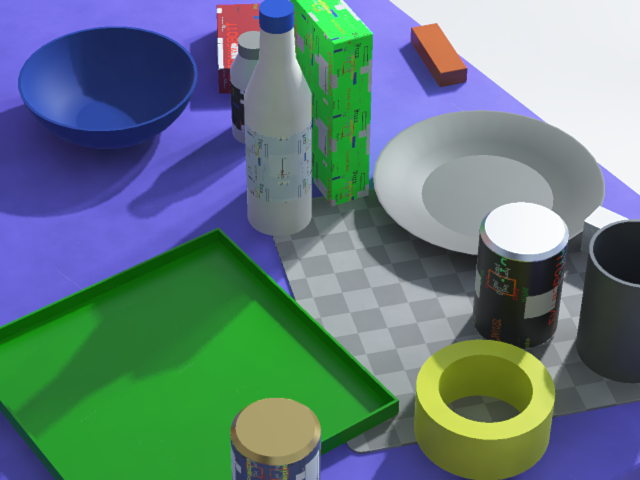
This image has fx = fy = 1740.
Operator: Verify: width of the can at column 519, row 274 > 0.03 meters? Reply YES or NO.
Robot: YES
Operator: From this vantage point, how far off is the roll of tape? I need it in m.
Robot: Approx. 1.4 meters
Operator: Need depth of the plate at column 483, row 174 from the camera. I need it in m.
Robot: Approx. 1.7 meters
